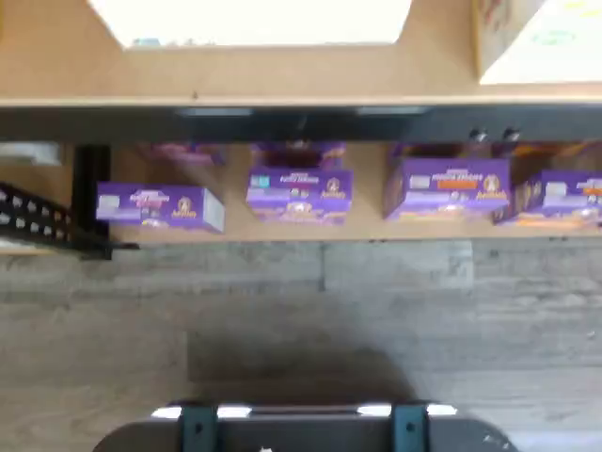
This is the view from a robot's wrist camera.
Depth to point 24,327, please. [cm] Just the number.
102.8
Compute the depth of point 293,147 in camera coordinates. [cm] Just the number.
81.6
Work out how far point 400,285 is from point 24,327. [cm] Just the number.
68.0
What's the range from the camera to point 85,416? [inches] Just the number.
39.7
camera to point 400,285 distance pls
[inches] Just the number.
40.3
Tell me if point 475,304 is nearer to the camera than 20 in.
No
